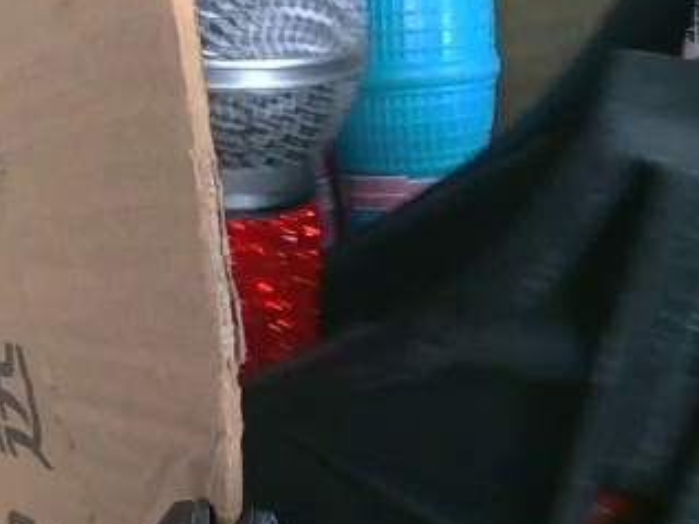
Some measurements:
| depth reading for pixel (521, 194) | 179mm |
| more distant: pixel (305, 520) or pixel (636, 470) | Pixel (305, 520) |
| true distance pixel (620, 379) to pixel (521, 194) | 63mm |
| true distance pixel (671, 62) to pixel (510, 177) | 63mm |
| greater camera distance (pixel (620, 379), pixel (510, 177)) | Pixel (510, 177) |
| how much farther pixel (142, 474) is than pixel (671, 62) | 37mm |
